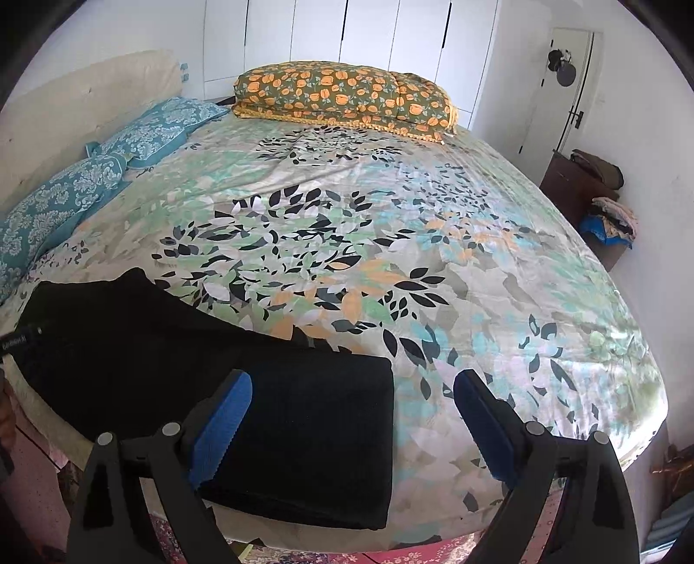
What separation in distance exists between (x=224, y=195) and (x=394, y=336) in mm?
478

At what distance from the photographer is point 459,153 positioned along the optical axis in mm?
851

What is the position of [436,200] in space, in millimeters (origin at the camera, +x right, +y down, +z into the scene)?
(194, -222, 559)

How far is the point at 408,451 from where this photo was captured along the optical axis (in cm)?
21.5

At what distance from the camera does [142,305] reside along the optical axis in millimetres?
269

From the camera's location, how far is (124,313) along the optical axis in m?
0.26

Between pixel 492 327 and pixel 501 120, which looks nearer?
pixel 492 327

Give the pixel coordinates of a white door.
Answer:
[561, 91]

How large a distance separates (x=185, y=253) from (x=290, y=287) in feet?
0.70

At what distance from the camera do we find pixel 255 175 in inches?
22.94

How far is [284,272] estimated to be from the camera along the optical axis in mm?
378

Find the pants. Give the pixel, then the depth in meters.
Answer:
(174, 369), 0.220 meters

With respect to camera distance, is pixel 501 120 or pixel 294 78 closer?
pixel 294 78

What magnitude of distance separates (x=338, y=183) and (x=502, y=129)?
2.83 meters

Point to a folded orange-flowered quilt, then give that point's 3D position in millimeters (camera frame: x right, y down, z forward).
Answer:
[343, 96], at (-31, -773, 807)

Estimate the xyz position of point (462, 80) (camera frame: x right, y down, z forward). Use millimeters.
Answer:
(930, -1816, 1527)

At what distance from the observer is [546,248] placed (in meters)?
0.50

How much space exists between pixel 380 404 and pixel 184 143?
1.16 m

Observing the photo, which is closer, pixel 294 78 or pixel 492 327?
pixel 492 327

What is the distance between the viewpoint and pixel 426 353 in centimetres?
29.9
